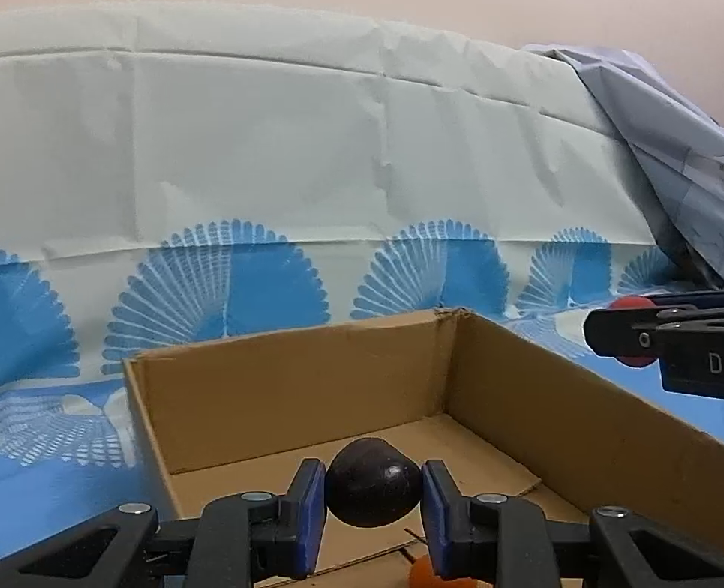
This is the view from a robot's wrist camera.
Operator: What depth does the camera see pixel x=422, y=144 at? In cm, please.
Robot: It's about 74.0cm away.
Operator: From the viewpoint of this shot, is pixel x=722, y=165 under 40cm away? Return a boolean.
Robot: false
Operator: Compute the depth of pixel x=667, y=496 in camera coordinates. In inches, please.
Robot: 12.0in from the camera.
